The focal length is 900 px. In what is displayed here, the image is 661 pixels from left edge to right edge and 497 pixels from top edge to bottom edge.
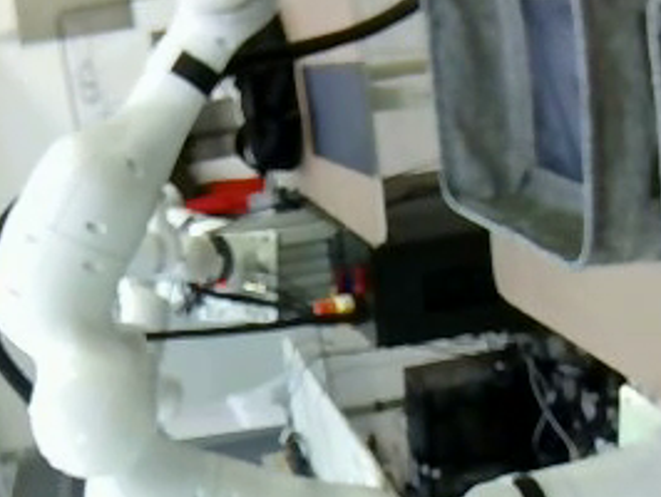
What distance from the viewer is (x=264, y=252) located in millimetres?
2265

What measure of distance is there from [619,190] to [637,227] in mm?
32

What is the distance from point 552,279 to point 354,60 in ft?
3.724

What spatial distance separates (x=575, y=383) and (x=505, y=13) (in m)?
2.155

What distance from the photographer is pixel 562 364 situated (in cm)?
284.9

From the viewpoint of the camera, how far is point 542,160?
2.781ft

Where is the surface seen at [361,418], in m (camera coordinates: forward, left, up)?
(2.827, -0.101, -0.529)

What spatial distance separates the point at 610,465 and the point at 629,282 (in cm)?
25.4

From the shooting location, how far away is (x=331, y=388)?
271.6 centimetres

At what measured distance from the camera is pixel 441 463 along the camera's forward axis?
299.2cm

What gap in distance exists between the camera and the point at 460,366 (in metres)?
3.042

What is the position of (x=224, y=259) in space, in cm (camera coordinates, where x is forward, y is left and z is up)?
(218.7, 25.3, -2.5)

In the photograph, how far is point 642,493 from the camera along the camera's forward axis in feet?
2.839

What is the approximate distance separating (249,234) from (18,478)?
14.814 ft

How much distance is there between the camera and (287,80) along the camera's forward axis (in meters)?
2.404

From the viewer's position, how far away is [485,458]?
3063 millimetres

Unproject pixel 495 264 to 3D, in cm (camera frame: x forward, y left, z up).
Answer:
(99.6, -18.2, -1.5)
